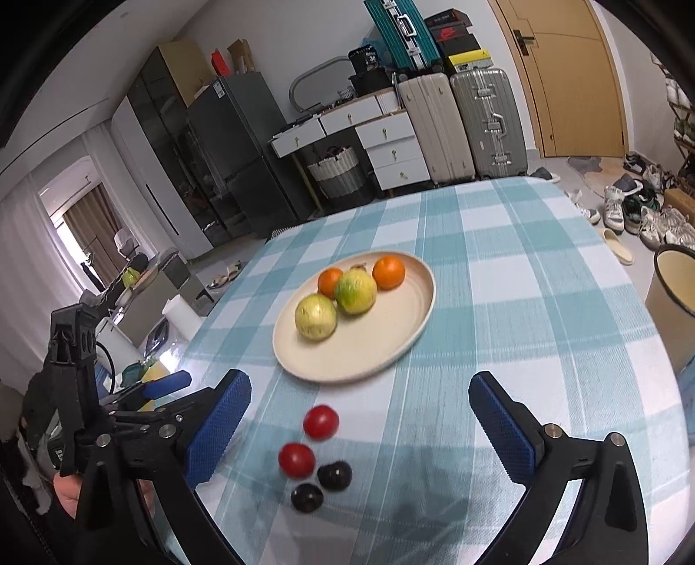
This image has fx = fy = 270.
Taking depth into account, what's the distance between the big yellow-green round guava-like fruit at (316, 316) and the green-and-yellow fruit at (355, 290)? It's about 4.9 centimeters.
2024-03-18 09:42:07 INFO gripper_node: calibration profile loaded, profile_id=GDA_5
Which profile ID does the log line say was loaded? The loaded profile ID is GDA_5.
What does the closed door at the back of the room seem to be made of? Wood.
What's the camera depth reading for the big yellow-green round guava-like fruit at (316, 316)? Somewhere near 27.0 centimeters.
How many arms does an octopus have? An octopus has eight arms.
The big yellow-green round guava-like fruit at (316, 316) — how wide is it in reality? That'd be about 4.5 centimeters.
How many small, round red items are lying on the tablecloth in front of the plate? Two.
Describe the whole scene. A gripper with blue pads reaches over a table covered with a blue-and-white checked cloth, where a plate holds orange and yellow-green fruit, and some small red and dark round items lie nearby. Behind the table are suitcases, a dressing table, a tall dark fridge and a closed door. Shoes are gathered on the floor and on a rack at the right.
